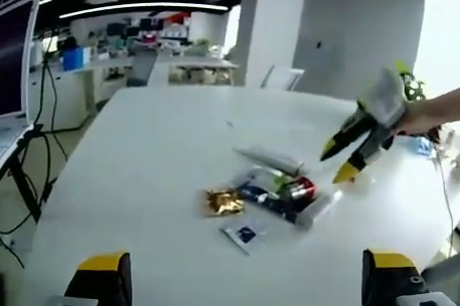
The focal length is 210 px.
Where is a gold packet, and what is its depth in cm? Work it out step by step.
Location: (222, 202)
Endpoints: (205, 202), (243, 202)
Apparent span = 243 - 205 = 38 px
Real span ≈ 6.1 cm
Distance from the camera = focal length * real span / apparent span = 210 * 6.1 / 38 = 33.7 cm
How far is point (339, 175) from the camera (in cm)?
32.7
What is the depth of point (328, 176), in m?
0.456
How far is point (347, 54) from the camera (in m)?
2.381
